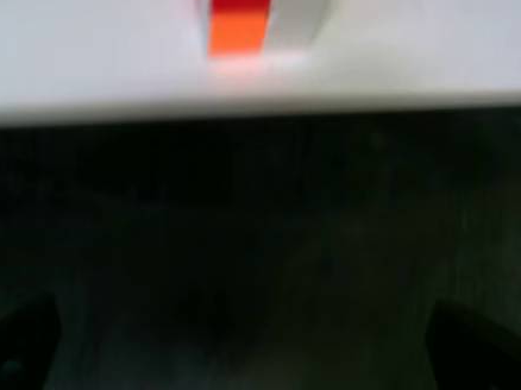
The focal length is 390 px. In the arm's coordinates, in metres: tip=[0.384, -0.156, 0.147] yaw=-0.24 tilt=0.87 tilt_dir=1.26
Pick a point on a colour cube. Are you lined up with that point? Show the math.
Colour cube: at (269, 4)
Where the gripper would land if lowered straight down: (221, 317)
Error right in the image: about 0.009 m
Error up in the image: about 0.122 m
Image right, in the arm's axes = (cos(yaw), sin(yaw)) = (cos(-0.24), sin(-0.24)) = (0.971, -0.238)
Image up, in the arm's axes = (-sin(yaw), cos(yaw)) = (0.238, 0.971)
Move = error right * image right + error up * image up = 0.009 * (0.971, -0.238) + 0.122 * (0.238, 0.971) = (0.038, 0.116) m
Goal = tip + move = (0.384, -0.156) + (0.038, 0.116) = (0.422, -0.040) m
Distance to move = sqrt(0.038^2 + 0.116^2) = 0.122 m
Lined up (within 0.02 m)? 0.122 >= 0.02, so no
